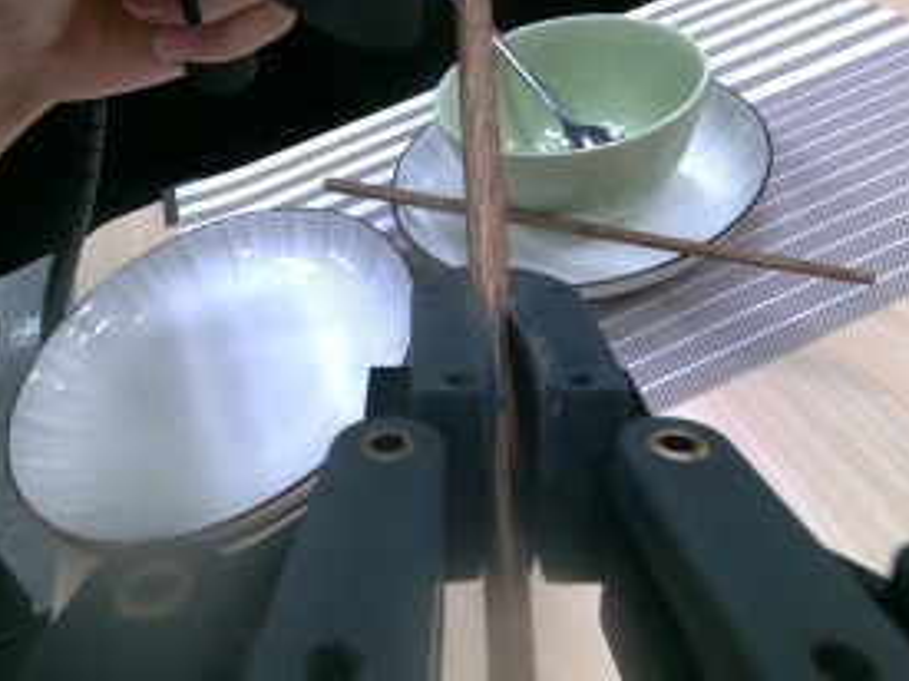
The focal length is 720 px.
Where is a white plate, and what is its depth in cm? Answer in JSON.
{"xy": [196, 391], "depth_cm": 32.9}
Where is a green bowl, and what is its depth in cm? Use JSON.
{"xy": [619, 64], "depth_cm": 35.6}
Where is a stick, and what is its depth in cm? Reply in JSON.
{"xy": [550, 223], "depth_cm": 31.0}
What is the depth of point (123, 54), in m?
0.25
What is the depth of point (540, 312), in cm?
9.6
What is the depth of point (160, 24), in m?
0.23
